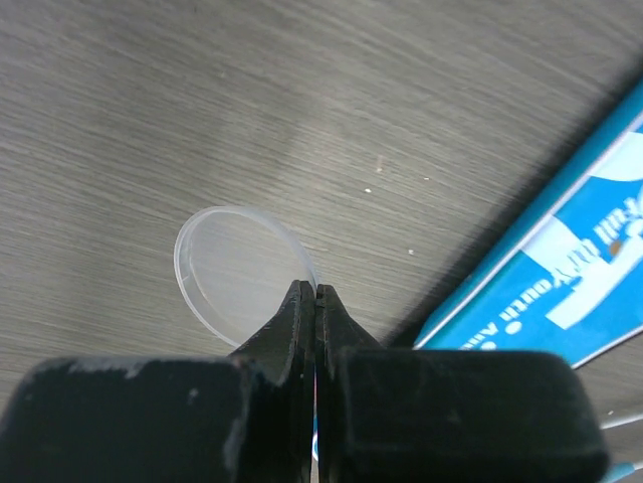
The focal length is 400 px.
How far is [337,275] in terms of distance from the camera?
0.269 meters

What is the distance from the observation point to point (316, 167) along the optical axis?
232mm

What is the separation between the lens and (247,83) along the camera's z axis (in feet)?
0.676

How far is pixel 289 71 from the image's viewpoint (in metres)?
0.206

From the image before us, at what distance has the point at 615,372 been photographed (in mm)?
358

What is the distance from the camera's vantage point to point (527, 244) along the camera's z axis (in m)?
0.246

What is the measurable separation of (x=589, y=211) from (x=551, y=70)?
0.295 feet

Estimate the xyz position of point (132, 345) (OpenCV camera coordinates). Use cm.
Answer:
(-13.4, 7.2, 27.5)

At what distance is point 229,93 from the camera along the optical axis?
0.207 m

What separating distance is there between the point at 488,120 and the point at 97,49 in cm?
21.3

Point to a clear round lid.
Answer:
(236, 267)

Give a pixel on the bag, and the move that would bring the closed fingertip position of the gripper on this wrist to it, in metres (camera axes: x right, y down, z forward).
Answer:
(563, 272), offset (0.167, 0.001, 0.116)

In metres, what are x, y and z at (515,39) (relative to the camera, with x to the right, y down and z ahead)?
(0.106, -0.111, 0.213)

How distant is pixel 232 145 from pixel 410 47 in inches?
4.31

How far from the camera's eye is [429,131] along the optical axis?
0.758 feet

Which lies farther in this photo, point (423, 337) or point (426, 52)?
point (423, 337)

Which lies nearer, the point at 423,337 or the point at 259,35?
the point at 259,35

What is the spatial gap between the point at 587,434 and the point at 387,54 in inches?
8.36

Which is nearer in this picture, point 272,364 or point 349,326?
point 272,364
